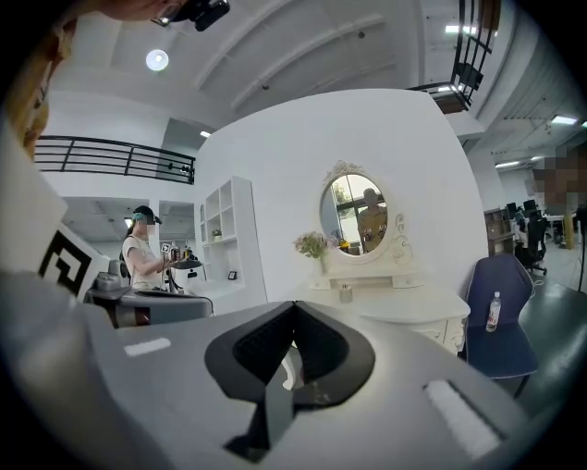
**Question:** Distance from camera to the spot at pixel x=377, y=158 minus distance to the container at x=346, y=293: what is it, in inches?
**Answer:** around 4.6 inches

